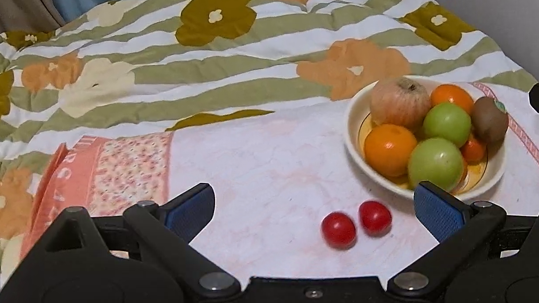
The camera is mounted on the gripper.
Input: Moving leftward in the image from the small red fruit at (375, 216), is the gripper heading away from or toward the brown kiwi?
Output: Away from
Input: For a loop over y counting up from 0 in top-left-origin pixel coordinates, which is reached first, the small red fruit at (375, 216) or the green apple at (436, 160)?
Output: The green apple
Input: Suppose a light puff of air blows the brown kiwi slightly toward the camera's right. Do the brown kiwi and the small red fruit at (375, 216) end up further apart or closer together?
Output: Further apart
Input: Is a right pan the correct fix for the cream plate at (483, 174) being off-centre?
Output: Yes
